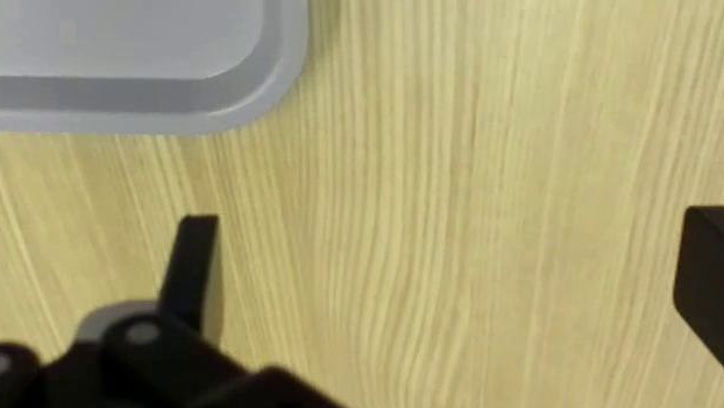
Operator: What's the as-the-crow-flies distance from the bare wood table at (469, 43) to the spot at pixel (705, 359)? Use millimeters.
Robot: Approx. 255 mm.
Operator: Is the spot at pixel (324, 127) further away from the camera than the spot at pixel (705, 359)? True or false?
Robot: False.
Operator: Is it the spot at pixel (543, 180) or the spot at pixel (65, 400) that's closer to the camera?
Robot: The spot at pixel (65, 400).
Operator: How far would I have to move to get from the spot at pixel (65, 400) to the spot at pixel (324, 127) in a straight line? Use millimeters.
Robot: Approx. 290 mm.
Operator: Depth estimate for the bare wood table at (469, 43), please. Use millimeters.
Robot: Approx. 355 mm.
